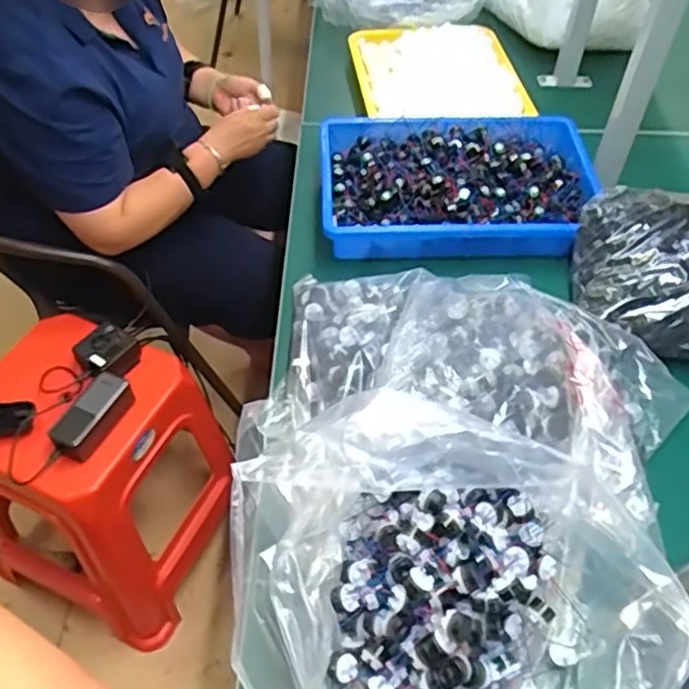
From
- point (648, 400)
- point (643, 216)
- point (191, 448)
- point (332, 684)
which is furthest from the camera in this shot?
point (191, 448)

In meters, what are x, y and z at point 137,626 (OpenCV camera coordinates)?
(-0.382, 0.523, 1.264)

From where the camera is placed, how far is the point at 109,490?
3.296 ft

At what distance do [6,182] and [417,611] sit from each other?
1009mm

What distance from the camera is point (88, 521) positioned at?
3.364 ft

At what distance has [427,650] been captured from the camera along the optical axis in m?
0.54

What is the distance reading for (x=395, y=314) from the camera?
726 millimetres

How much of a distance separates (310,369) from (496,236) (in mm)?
312

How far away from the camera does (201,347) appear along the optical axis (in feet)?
5.70

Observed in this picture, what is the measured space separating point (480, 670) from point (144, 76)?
1.04 metres

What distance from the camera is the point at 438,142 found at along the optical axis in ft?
3.23

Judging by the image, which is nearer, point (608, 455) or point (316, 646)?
point (316, 646)

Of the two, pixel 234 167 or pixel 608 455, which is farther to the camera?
pixel 234 167

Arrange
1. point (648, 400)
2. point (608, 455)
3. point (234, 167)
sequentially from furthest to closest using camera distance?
point (234, 167) > point (648, 400) > point (608, 455)

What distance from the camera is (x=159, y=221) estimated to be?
1124mm

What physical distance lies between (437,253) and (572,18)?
578 millimetres

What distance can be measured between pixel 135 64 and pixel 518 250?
2.306 ft

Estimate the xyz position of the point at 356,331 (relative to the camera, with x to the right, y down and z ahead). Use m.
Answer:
(0.012, -0.014, 0.733)

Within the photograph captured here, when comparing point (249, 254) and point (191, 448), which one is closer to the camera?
point (249, 254)

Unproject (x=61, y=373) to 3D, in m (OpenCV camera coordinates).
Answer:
(-0.459, 0.047, 1.107)

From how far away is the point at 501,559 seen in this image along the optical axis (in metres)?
0.57

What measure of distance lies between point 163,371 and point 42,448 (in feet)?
0.71

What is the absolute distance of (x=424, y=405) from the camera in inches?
21.29
